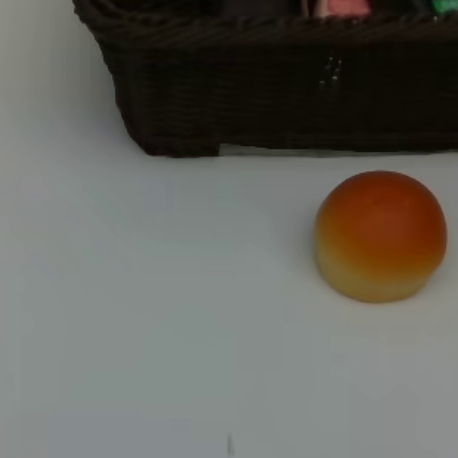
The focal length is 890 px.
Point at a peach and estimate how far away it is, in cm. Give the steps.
Location: (380, 235)
Endpoints: (313, 237), (446, 237)
Apparent span = 446 - 313 = 133 px
Real span ≈ 6.5 cm
Distance from the camera = focal length * real span / apparent span = 890 * 6.5 / 133 = 43.5 cm
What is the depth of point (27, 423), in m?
0.422
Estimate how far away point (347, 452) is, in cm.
41.5
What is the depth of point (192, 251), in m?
0.487
